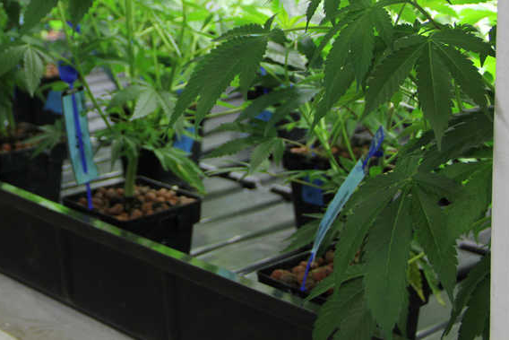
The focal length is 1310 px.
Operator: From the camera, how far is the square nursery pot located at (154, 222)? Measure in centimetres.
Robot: about 131 cm
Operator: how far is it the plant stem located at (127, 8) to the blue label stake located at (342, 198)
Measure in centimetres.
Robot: about 40 cm
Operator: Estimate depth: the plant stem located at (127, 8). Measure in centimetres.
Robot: about 132 cm
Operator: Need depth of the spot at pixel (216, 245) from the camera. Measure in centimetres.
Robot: about 141 cm
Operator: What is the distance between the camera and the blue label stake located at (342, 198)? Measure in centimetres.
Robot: about 99 cm
